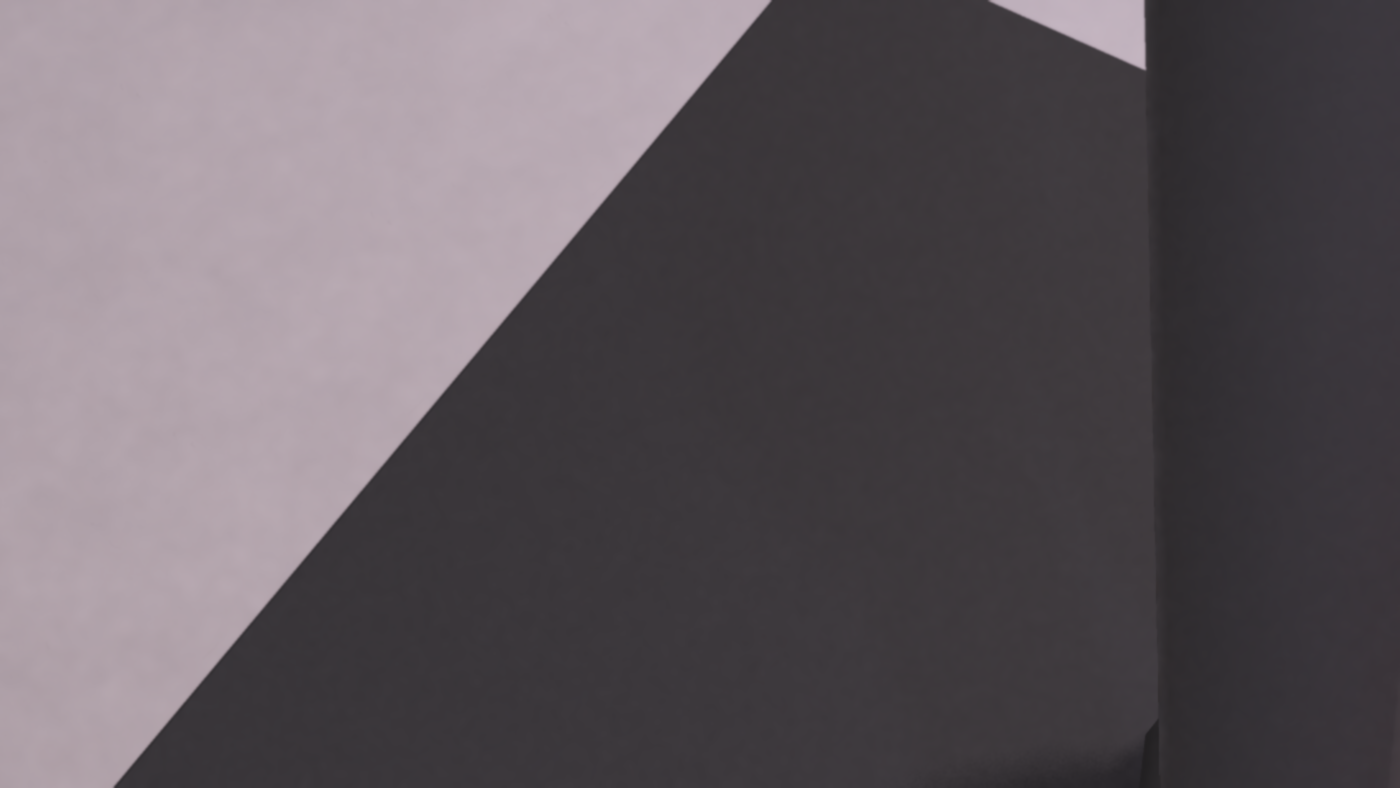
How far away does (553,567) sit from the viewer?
0.921 meters

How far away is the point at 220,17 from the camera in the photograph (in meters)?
1.956

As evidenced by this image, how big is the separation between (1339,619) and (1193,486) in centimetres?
3.8

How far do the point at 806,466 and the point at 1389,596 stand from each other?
0.441 m

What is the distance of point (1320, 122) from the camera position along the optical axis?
412mm

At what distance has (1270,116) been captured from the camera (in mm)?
414

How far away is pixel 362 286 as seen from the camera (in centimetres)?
182.3

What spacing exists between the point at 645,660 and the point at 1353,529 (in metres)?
0.434

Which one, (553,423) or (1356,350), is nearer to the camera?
(1356,350)

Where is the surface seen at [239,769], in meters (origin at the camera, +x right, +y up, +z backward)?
(-0.137, -0.112, -0.879)

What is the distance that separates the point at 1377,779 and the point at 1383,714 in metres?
0.024

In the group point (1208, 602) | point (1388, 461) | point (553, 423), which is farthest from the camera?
point (553, 423)

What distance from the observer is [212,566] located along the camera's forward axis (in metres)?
1.703

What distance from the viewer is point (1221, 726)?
1.814ft

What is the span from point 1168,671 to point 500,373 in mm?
436

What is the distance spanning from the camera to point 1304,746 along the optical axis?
0.547 metres

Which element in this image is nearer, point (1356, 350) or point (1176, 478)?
point (1356, 350)

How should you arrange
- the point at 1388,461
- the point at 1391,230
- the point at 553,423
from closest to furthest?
the point at 1391,230 < the point at 1388,461 < the point at 553,423

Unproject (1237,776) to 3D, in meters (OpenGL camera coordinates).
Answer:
(0.103, -0.073, -0.564)

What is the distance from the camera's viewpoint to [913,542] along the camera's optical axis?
92.6cm

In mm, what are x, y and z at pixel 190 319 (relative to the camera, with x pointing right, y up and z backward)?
(-313, 46, -1808)

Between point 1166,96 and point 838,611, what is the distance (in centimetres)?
49.3
